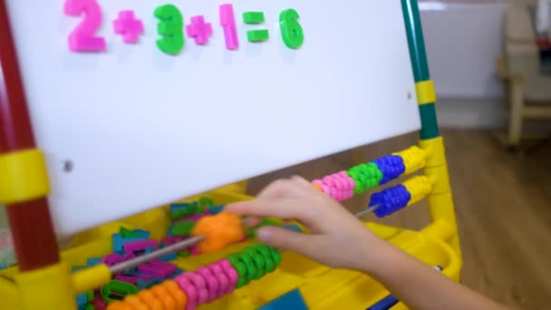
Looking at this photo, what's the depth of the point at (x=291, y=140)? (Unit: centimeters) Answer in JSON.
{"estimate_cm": 70.7}

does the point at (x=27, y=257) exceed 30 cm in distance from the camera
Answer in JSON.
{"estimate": true}

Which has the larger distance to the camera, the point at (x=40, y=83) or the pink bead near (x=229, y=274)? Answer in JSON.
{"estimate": "pink bead near (x=229, y=274)"}

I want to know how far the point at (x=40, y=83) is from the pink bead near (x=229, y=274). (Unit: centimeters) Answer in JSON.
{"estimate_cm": 21.5}

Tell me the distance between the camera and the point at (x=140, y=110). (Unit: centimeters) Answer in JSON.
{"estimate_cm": 59.7}

